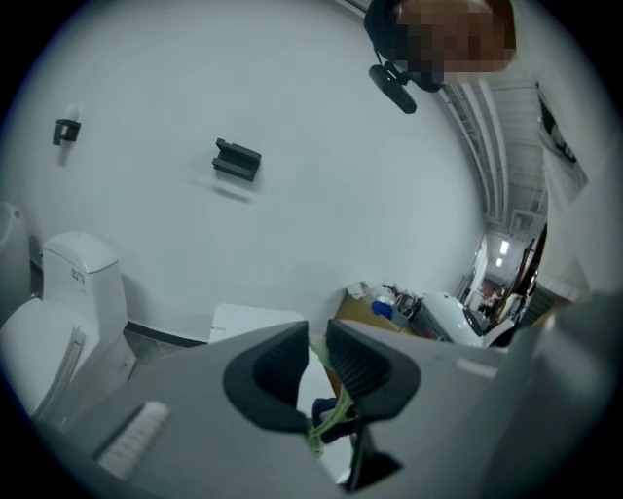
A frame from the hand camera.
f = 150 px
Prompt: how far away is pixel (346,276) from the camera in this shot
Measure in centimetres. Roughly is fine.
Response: About 90 cm.

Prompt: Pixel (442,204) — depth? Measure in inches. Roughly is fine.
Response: I'd say 43 in.

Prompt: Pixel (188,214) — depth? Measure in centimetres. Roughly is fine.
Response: Depth: 49 cm.

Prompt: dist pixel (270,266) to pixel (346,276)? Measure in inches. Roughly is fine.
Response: About 18 in.

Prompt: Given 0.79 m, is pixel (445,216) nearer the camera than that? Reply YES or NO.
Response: NO

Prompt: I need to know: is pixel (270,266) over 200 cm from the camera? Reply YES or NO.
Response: NO

